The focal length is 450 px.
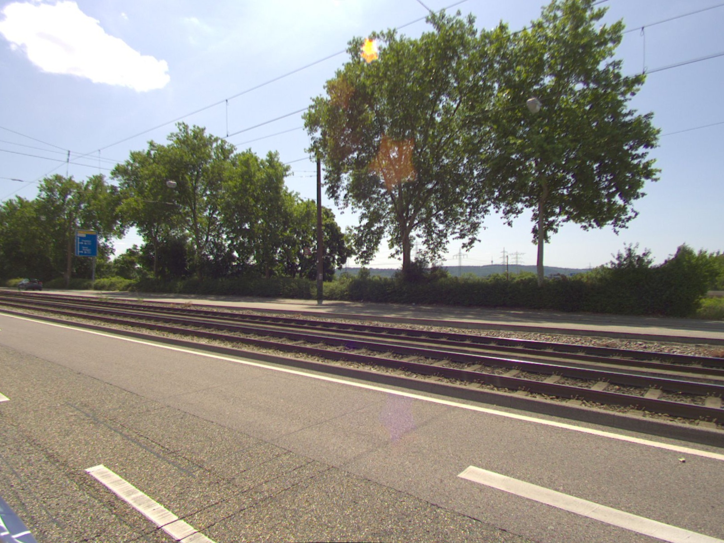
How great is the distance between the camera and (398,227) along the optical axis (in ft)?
114

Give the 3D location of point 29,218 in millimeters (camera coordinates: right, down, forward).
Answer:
(-46304, -7122, 60883)

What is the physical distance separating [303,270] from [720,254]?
3090cm

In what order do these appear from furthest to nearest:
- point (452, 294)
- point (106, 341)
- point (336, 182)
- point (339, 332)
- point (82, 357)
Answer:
point (336, 182)
point (452, 294)
point (339, 332)
point (106, 341)
point (82, 357)

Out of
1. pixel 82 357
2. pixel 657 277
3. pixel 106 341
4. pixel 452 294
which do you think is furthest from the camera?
pixel 452 294

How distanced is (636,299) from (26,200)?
74530mm

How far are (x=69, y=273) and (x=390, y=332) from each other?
68.6 m

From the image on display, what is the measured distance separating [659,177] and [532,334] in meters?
17.7

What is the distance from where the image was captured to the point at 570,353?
29.3 ft

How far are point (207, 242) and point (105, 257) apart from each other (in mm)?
35391

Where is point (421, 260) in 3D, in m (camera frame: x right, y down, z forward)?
(3.97, -0.70, 30.34)

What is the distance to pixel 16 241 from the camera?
74577 millimetres

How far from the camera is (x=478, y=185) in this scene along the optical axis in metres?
29.4

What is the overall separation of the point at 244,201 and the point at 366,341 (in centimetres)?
3248

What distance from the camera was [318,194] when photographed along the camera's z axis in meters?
34.9

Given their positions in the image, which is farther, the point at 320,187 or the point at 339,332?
the point at 320,187

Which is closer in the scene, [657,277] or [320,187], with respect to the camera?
[657,277]

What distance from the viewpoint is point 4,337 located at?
36.8ft

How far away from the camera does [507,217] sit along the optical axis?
97.1 ft

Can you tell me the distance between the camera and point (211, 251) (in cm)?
4501

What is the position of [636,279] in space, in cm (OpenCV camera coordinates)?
(1339, 37, 2263)

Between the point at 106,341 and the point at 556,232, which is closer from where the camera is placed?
the point at 106,341

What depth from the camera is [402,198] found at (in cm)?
3219
